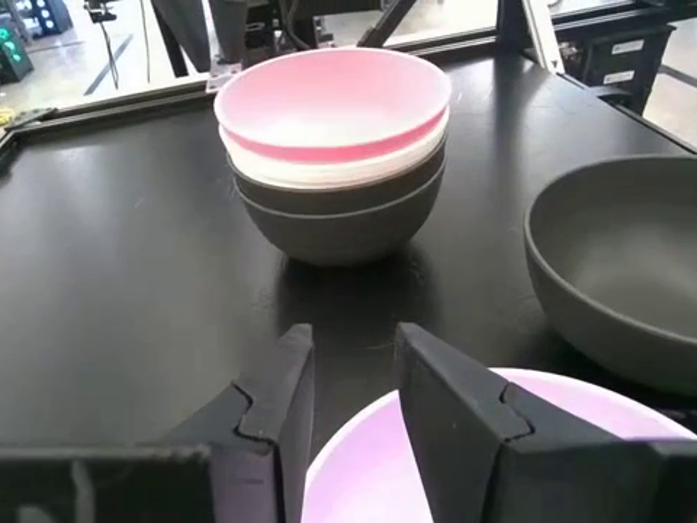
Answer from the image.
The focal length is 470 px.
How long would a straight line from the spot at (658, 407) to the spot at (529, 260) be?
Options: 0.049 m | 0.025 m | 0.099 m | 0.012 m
0.099 m
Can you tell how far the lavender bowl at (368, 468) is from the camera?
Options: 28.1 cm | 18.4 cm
18.4 cm
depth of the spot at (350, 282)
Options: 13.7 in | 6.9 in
13.7 in
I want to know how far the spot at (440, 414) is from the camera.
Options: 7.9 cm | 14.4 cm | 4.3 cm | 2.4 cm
7.9 cm
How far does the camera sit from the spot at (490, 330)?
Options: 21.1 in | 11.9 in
11.9 in
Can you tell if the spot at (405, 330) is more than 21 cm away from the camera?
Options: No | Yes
No
